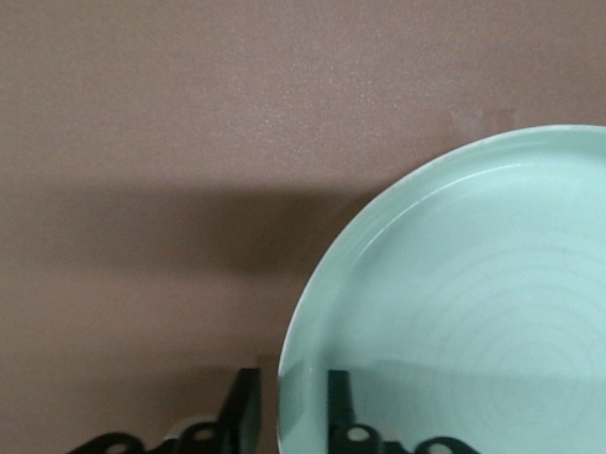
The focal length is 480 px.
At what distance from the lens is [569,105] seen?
0.158m

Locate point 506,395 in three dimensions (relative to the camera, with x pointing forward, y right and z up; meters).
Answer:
(0.169, 0.073, -0.060)

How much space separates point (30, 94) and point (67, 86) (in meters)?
0.013

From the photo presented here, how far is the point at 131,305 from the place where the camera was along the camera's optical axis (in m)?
0.169

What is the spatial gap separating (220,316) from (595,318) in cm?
13.2

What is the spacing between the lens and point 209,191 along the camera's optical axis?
16.4 centimetres

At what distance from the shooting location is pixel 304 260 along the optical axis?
16.7 cm

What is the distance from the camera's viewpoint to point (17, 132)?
0.162 m

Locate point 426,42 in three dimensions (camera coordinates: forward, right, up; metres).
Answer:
(0.156, 0.041, 0.061)

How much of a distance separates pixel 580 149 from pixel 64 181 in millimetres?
173

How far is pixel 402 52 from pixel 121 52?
0.093 metres

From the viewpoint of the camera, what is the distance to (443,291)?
0.539 ft

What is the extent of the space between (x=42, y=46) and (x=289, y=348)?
0.128 m

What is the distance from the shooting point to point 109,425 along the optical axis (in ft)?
0.575

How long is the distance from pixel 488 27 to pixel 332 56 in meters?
0.053

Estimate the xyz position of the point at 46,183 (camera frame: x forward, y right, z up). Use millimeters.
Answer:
(164, -87, 15)

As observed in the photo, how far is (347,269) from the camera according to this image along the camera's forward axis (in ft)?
0.527

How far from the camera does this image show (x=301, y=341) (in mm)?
160
